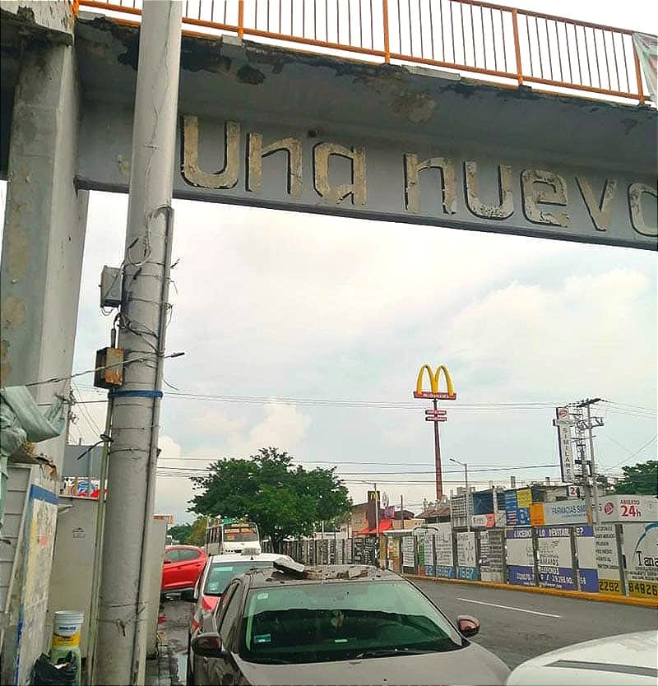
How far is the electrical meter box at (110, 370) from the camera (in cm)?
481.2
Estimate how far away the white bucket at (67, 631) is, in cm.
646.9
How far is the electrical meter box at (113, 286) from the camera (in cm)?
508.2
